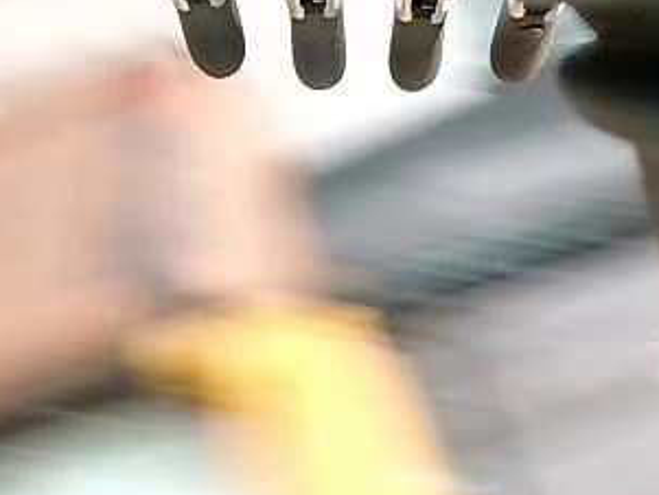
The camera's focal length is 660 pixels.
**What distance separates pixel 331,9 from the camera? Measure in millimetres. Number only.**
170

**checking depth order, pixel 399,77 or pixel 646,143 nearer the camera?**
pixel 646,143

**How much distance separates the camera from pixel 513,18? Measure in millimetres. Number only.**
140

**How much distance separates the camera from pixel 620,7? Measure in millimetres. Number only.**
58

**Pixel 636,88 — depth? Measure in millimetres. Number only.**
59

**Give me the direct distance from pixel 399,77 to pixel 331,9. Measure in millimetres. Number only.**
27

